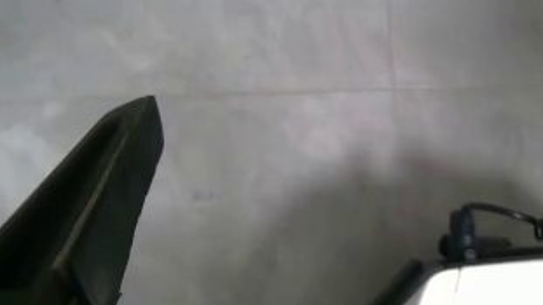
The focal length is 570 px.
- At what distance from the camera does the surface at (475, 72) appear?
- 78.0 centimetres
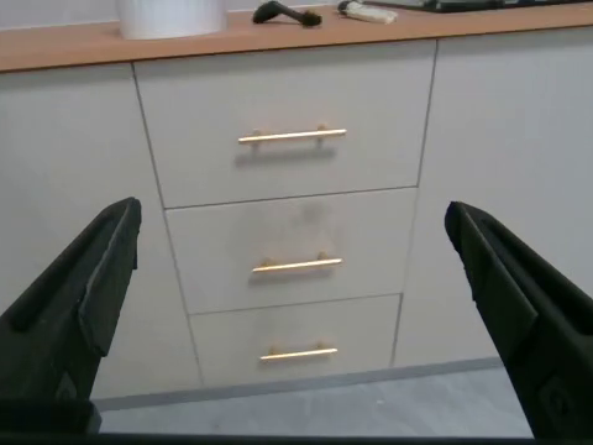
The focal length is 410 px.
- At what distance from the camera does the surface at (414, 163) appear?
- 66.7 centimetres
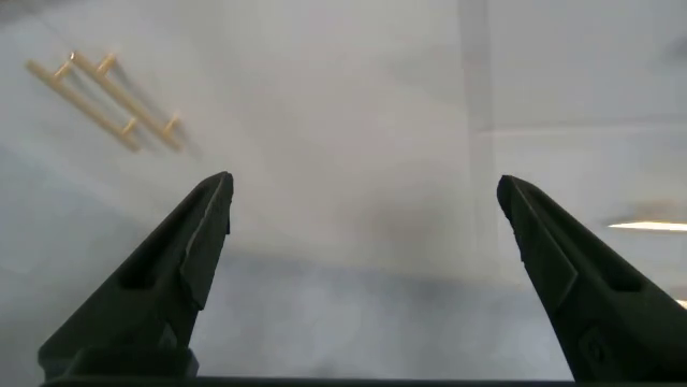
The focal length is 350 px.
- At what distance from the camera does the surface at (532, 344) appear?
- 69.4 centimetres
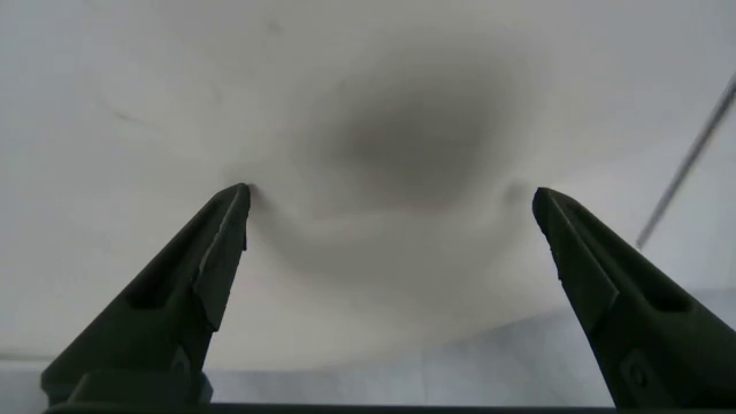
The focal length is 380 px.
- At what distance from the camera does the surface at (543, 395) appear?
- 57.6 centimetres
